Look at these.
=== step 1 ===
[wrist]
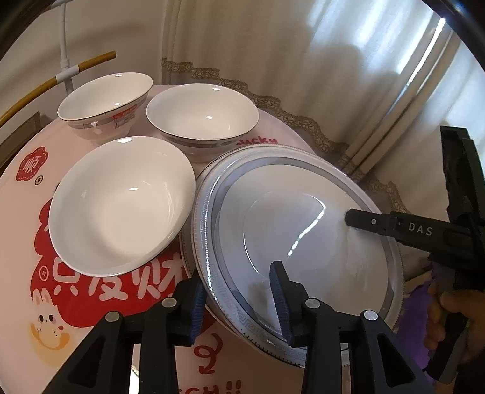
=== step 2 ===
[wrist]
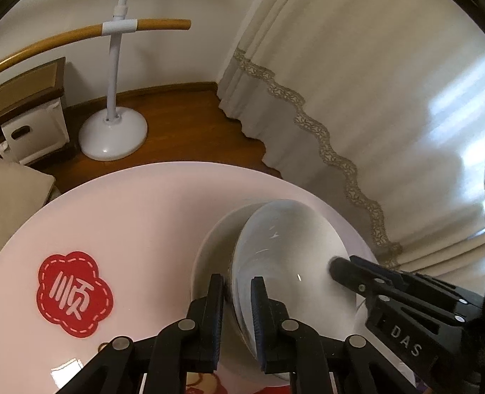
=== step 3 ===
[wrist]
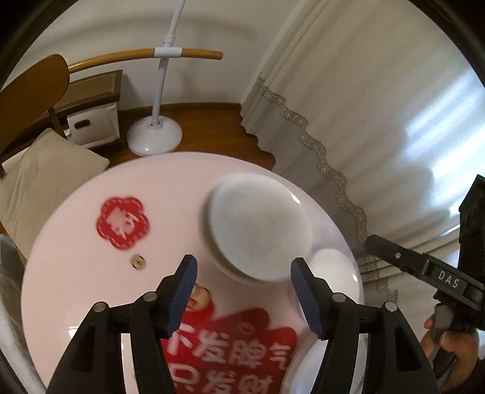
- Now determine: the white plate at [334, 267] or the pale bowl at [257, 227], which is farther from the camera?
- The white plate.
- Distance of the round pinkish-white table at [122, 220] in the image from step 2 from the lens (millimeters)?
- Approx. 182 millimeters.
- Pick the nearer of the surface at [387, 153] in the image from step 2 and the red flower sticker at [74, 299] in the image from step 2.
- The red flower sticker at [74, 299] in the image from step 2.
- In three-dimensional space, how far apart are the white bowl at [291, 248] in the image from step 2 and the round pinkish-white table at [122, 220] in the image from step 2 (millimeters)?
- Approx. 150 millimeters.
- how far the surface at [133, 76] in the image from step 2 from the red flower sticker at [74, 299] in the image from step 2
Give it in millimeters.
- Approx. 1389 millimeters.
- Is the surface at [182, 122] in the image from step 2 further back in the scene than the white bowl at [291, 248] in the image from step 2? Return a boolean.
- True
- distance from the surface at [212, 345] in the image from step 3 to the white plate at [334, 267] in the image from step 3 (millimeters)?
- Approx. 200 millimeters.
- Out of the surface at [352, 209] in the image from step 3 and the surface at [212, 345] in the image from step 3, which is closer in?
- The surface at [212, 345] in the image from step 3.
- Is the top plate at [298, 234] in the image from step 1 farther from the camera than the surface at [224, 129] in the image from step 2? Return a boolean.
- False
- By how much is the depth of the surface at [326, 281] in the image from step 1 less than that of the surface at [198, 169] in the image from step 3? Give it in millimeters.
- 142 millimeters.
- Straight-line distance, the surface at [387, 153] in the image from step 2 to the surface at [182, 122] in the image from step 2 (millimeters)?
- Approx. 1096 millimeters.
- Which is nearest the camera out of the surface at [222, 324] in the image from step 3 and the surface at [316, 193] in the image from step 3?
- The surface at [222, 324] in the image from step 3.
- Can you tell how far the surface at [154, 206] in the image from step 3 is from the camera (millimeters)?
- Approx. 238 millimeters.
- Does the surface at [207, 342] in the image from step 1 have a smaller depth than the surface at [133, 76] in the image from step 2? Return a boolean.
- True
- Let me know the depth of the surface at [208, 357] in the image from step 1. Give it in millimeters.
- Approx. 115 millimeters.
